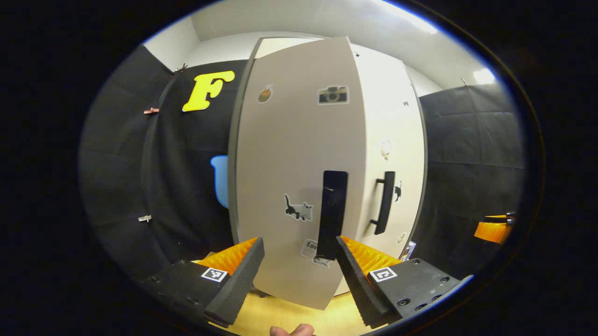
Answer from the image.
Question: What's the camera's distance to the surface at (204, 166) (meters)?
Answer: Approximately 0.667 m.

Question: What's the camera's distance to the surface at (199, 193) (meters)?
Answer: Approximately 0.663 m.

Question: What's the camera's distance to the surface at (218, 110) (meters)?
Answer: Approximately 0.670 m.

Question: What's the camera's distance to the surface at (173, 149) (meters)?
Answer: Approximately 0.604 m.

